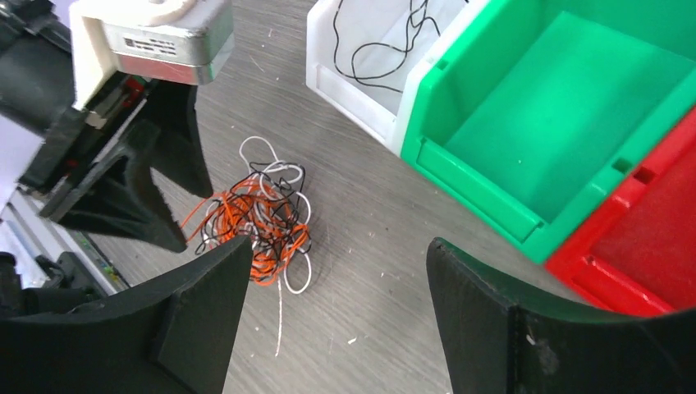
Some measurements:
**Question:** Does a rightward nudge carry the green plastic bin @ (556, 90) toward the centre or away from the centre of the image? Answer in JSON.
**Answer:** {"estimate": "away from the centre"}

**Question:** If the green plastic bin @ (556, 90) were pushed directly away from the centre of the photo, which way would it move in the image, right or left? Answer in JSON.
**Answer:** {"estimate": "right"}

